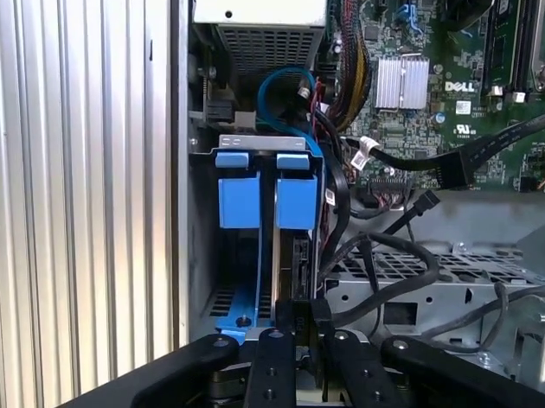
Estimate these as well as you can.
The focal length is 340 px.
Which one's further back, point <77, 362> or the disk @ <296, 202>?
Farther: point <77, 362>

Tell me the distance from the camera to point <142, 344>. Measure in inches.
About 13.8 inches.

depth from camera for point <410, 387>
Measure in inches.
It's roughly 3.8 inches from the lens.

Is point <80, 340> less than 6 inches from the camera? (yes/no)
No

How far from the camera would you say point <152, 68> is? Measure in inches.
The camera is 12.7 inches from point <152, 68>.

How far is the disk @ <296, 202> away from point <152, 68>? Measure in inches.
9.1 inches or so.

How much distance separates the camera from point <355, 130>? Measure in inches.
Roughly 12.0 inches.

In this picture, how far from the camera is point <237, 171>? Measure in inches.
Maybe 7.0 inches.

